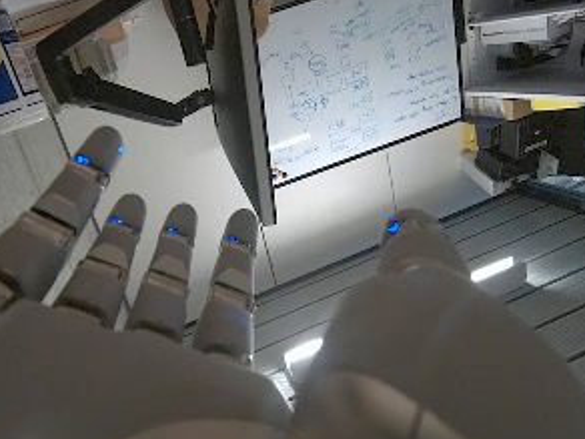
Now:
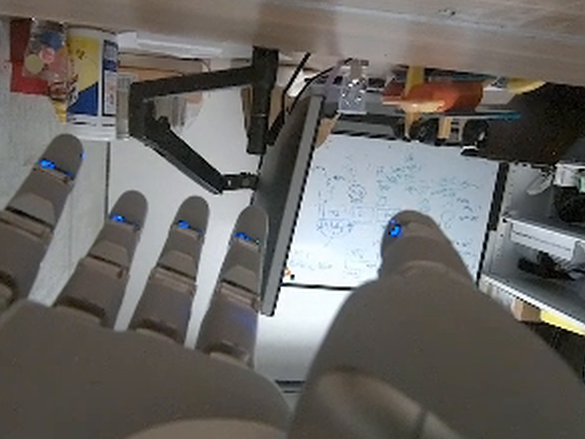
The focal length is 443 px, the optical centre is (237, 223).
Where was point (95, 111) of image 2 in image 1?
[14, 94]
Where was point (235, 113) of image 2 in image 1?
[164, 31]
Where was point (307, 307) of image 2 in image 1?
[303, 200]
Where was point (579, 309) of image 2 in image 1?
[568, 84]
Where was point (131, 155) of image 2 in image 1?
[76, 123]
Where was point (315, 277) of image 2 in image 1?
[305, 165]
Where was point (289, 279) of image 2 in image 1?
[280, 179]
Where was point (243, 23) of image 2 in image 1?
out of view
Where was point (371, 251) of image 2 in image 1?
[351, 116]
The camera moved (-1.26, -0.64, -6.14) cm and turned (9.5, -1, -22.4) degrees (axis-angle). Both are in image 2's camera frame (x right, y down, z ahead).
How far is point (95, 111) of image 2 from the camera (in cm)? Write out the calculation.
In image 1: (14, 94)
Lens distortion: small, but non-square pixels can throw off triangulation
Depth by eye ≈ 94.4 cm
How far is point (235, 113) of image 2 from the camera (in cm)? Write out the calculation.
In image 1: (164, 31)
Lens distortion: small, but non-square pixels can throw off triangulation
Depth by eye ≈ 246.1 cm
